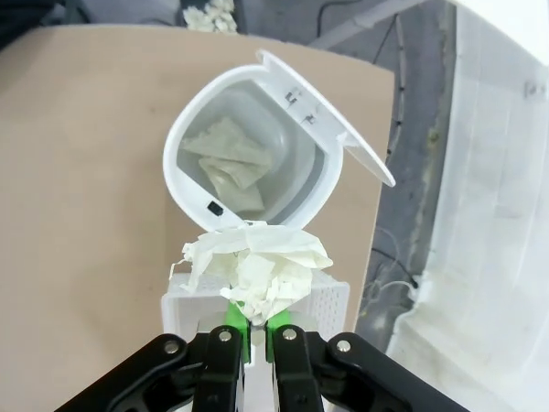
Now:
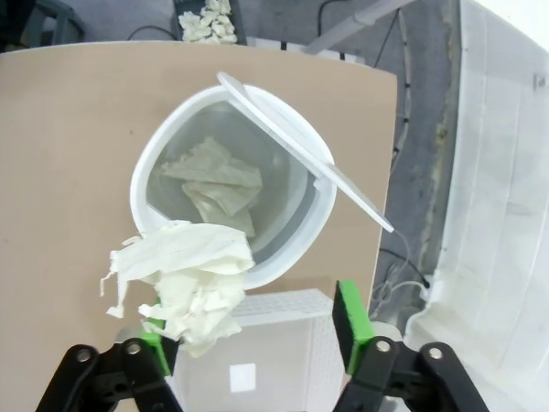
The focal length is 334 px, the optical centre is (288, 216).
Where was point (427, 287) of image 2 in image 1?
[415, 288]
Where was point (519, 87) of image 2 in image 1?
[510, 94]
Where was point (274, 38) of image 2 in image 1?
[274, 37]
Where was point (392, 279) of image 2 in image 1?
[381, 278]
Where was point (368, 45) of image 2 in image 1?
[365, 48]
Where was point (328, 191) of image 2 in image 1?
[335, 165]
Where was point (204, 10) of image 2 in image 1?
[208, 6]
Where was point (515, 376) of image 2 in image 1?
[500, 376]
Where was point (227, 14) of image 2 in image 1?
[230, 11]
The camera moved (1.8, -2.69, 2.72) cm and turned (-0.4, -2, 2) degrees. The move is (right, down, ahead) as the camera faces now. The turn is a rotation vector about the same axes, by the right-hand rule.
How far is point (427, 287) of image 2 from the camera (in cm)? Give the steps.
Same point in image 1: (415, 288)
Lens distortion: too large to triangulate
Estimated depth ≈ 158.8 cm
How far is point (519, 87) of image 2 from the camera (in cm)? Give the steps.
Same point in image 1: (510, 94)
Lens distortion: too large to triangulate
Estimated depth ≈ 106.5 cm
